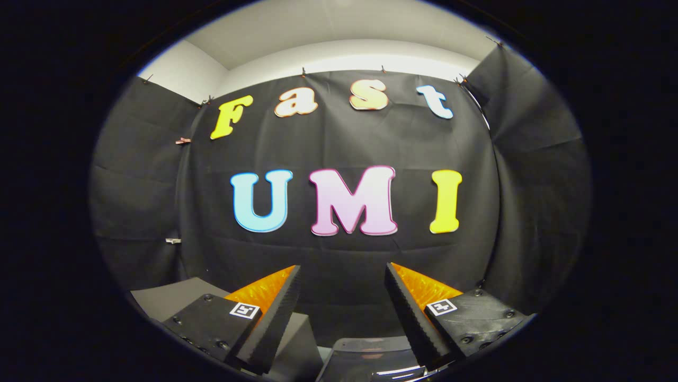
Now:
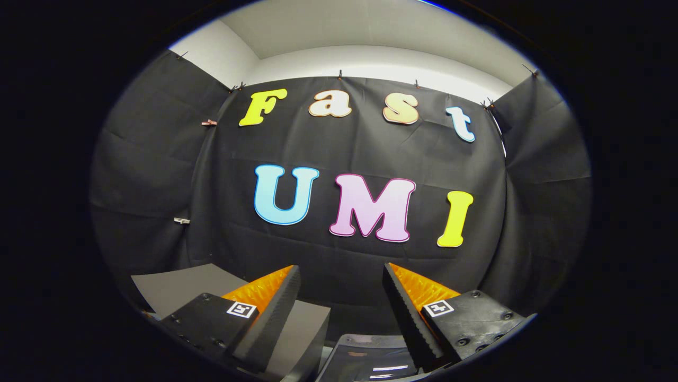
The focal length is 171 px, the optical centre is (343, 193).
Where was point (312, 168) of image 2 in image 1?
[285, 169]
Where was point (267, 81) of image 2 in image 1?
[234, 91]
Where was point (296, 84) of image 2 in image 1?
[261, 88]
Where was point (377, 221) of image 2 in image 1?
[359, 215]
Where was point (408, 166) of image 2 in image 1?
[385, 152]
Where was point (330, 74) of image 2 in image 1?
[294, 73]
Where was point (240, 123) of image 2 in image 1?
[212, 136]
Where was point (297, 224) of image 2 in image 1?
[279, 229]
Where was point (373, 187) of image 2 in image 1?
[350, 179]
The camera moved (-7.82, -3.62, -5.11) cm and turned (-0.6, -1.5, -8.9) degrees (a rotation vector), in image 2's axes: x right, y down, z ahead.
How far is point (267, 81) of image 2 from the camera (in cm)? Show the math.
Same point in image 1: (234, 91)
Lens distortion: too large to triangulate
Estimated depth ~ 85.0 cm
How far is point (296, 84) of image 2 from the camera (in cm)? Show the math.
Same point in image 1: (261, 88)
Lens distortion: too large to triangulate
Estimated depth ~ 82.9 cm
